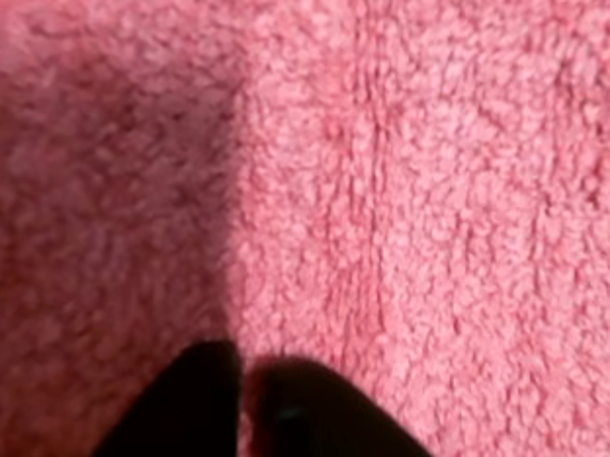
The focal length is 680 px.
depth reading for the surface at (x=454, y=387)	3 inches
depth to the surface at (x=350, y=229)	3 inches
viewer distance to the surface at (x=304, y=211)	3 inches
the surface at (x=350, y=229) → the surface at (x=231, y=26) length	1 inch
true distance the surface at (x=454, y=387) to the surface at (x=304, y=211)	1 inch
